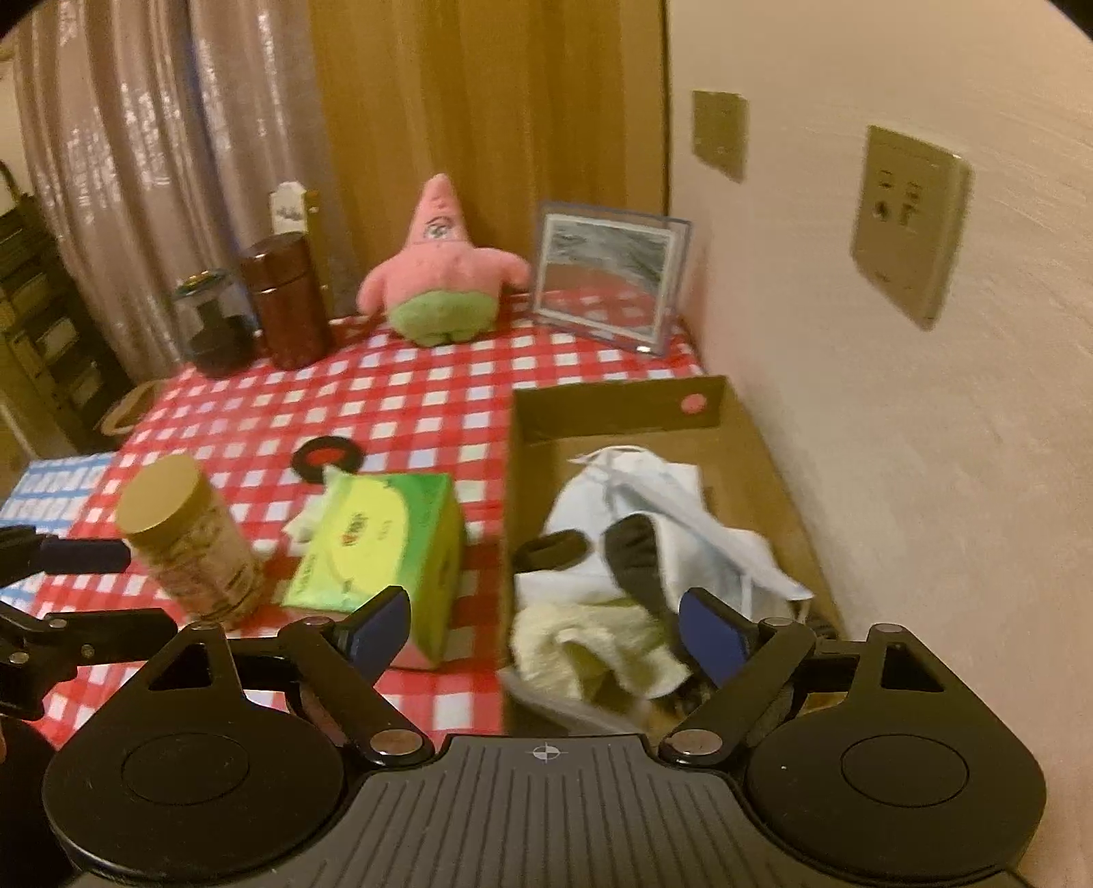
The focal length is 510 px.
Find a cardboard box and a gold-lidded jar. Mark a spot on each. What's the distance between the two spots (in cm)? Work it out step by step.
Cardboard box: at (384, 531), depth ≈ 33.6 cm
Gold-lidded jar: at (172, 516), depth ≈ 30.2 cm
Offset in the image plane ≈ 16.4 cm
Depth offset = 33.6 - 30.2 = 3.4 cm
Total distance = sqrt(offset in the image plane^2 + depth offset^2) = sqrt(16.4^2 + 3.4^2) = 16.7 cm
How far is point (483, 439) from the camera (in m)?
0.530
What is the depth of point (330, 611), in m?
0.294
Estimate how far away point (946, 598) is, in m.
0.183
